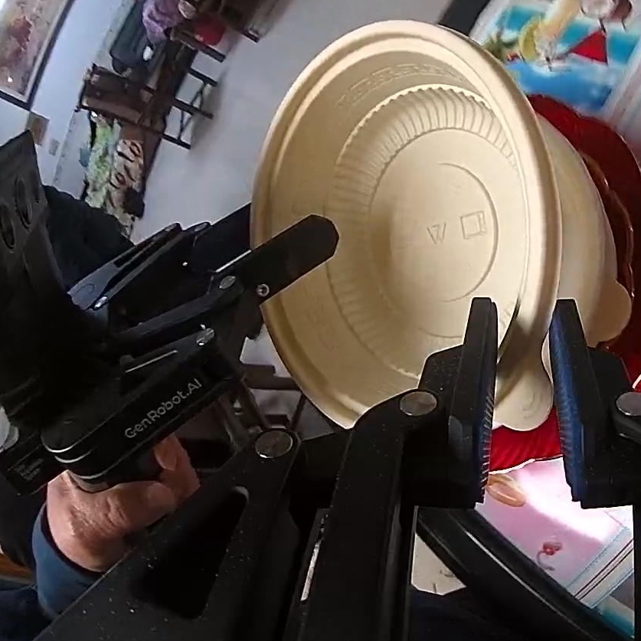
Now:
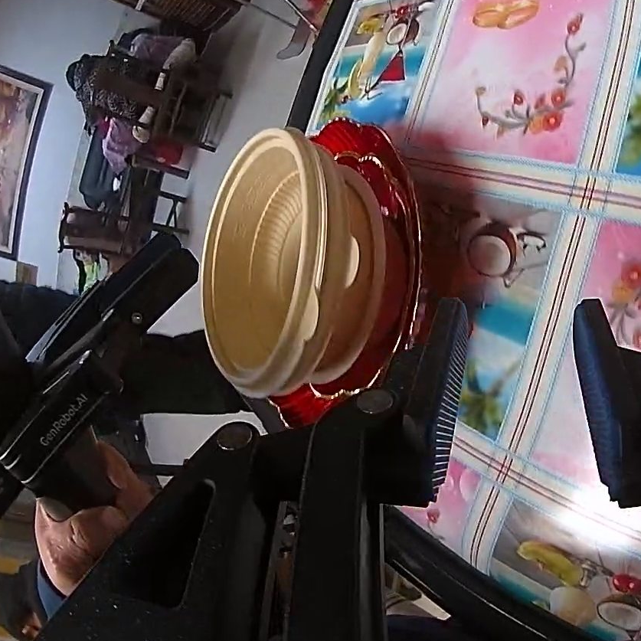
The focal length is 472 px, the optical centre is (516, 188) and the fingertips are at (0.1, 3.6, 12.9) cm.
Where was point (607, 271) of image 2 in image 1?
out of view
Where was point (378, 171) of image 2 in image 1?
[600, 173]
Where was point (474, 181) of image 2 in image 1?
out of view
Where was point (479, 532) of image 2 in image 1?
[604, 572]
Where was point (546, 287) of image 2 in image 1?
out of view
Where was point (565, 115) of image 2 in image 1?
out of view
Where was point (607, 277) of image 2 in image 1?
out of view
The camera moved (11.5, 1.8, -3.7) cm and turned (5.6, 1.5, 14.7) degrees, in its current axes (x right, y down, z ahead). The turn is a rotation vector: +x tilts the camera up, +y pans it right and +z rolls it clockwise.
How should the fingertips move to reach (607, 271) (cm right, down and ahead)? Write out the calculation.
Match in image 1: out of view, so can't triangulate
Depth by eye ≈ 21.3 cm
Right of the camera = (x - centre x) * depth / focal length = (607 - 516) * 21.3 / 472 = 4.1 cm
Down from the camera = (y - centre y) * depth / focal length = (271 - 188) * 21.3 / 472 = 3.7 cm
Offset = (right, down, depth) - fingertips = (4.1, 3.7, 21.3) - (0.1, 3.6, 12.9) = (4.0, 0.1, 8.4) cm
Between the fingers? no
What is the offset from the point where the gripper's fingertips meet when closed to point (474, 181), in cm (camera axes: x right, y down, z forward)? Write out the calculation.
Match in image 1: out of view, so can't triangulate
Depth by eye ≈ 27.2 cm
Right of the camera = (x - centre x) * depth / focal length = (474 - 516) * 27.2 / 472 = -2.4 cm
Down from the camera = (y - centre y) * depth / focal length = (181 - 188) * 27.2 / 472 = -0.4 cm
Offset = (right, down, depth) - fingertips = (-2.4, -0.4, 27.2) - (0.1, 3.6, 12.9) = (-2.5, -4.0, 14.3) cm
Between the fingers? no
